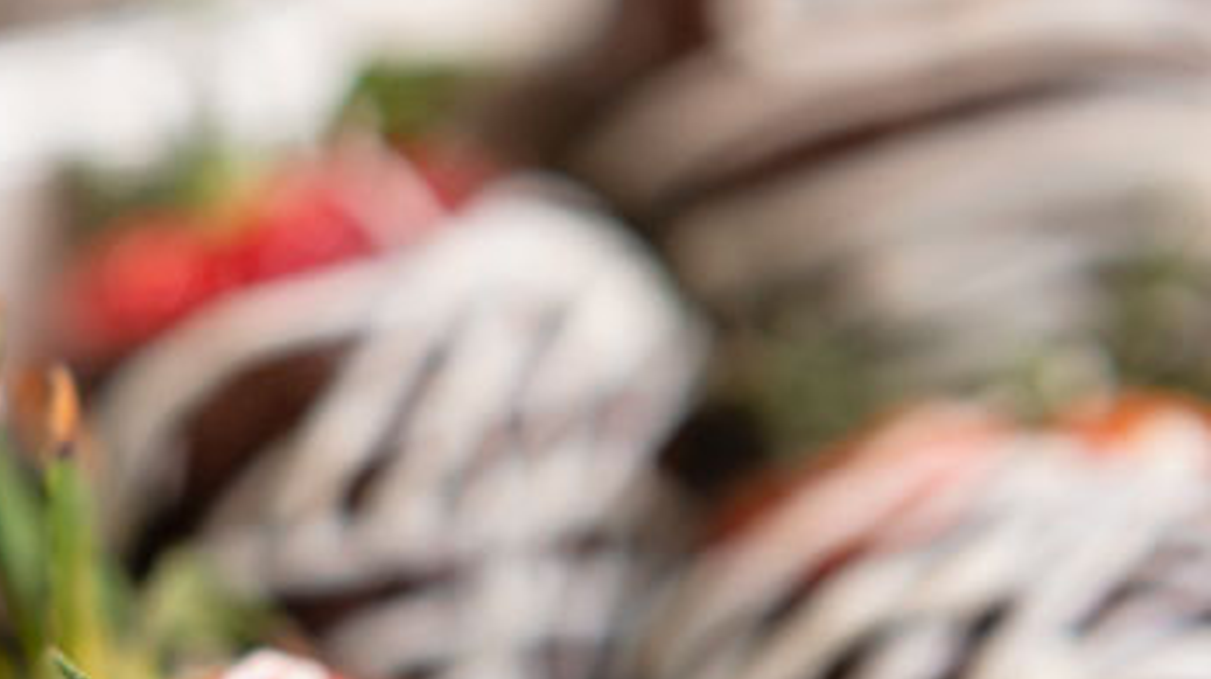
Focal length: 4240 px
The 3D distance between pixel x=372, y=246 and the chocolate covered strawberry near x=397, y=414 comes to 1.1 centimeters.
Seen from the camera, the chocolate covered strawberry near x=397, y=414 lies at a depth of 22.2 centimeters.
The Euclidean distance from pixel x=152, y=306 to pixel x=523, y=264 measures 2.0 centimeters.
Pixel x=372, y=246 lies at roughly 22.8 centimeters from the camera.
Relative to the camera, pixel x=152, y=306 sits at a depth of 22.9 centimeters.
